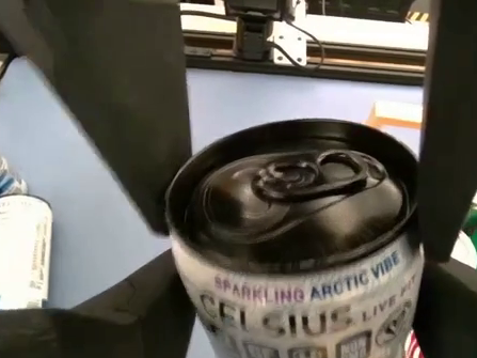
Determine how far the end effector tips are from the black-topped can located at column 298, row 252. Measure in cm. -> 4.5
